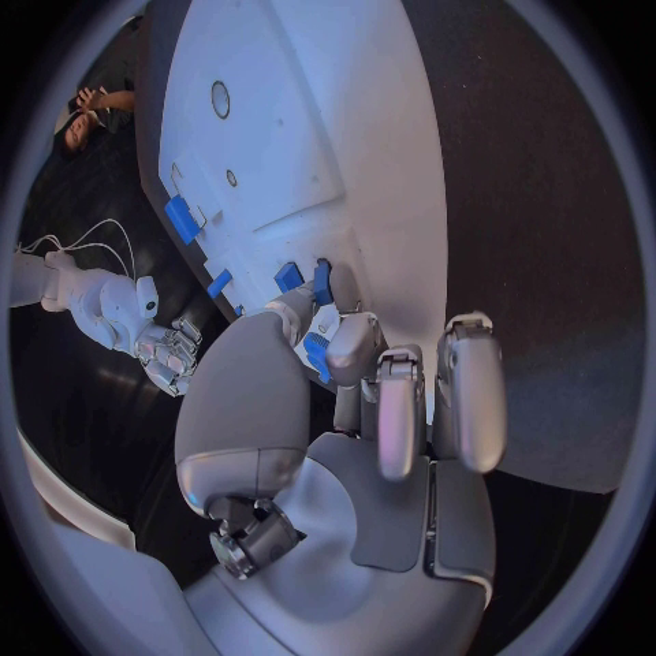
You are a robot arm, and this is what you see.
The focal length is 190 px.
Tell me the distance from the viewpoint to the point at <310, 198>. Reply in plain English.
The estimated depth of the point at <310, 198> from the camera is 95 millimetres.
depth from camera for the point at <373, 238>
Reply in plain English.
The distance from the camera to the point at <373, 238> is 96 millimetres.
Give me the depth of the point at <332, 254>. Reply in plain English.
From the lens, the point at <332, 254> is about 115 millimetres away.
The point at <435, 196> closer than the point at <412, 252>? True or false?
true
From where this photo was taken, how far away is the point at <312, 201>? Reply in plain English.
Relative to the camera, the point at <312, 201> sits at a depth of 96 millimetres.
